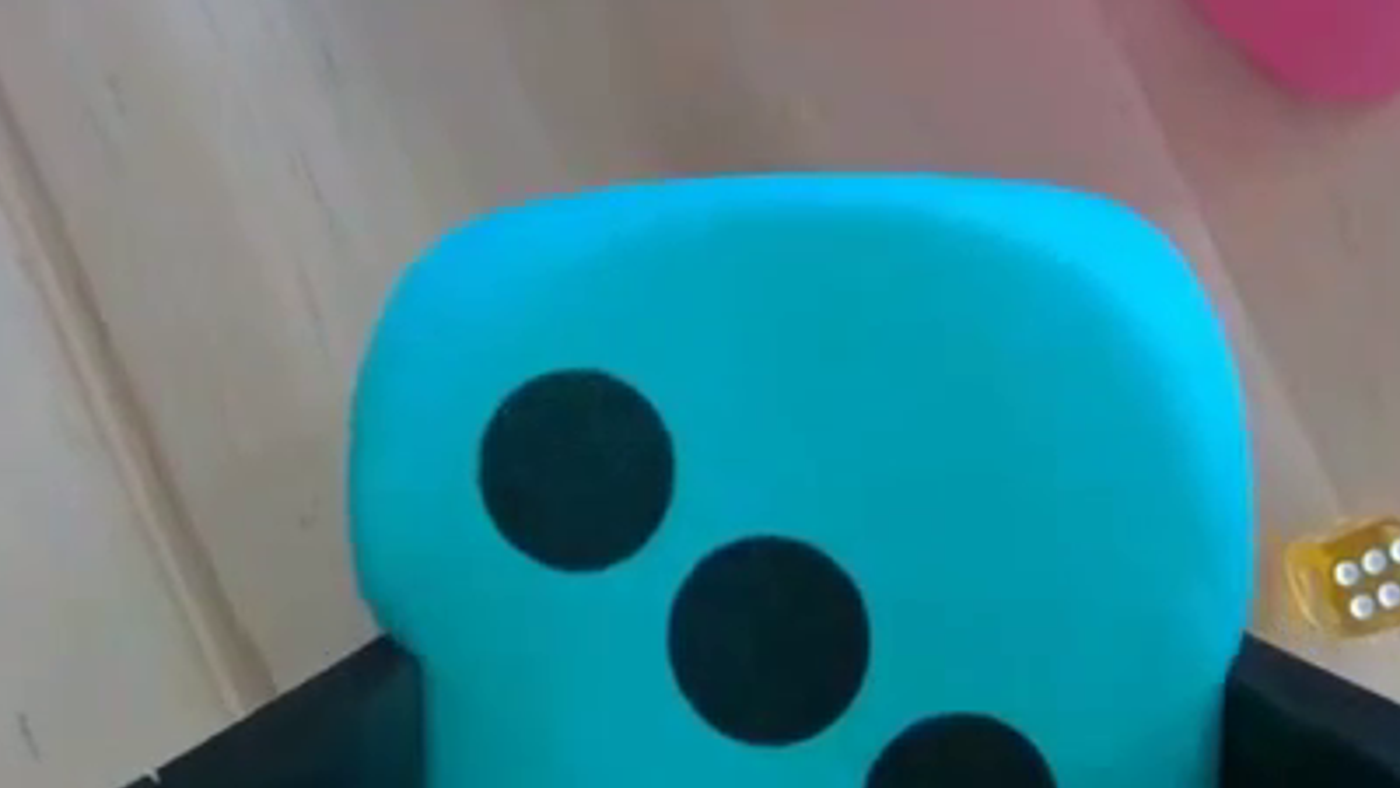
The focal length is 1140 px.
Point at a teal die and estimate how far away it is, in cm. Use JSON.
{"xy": [792, 642], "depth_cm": 9.4}
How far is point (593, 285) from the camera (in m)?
0.096
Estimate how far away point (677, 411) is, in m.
0.095
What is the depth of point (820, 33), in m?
0.171
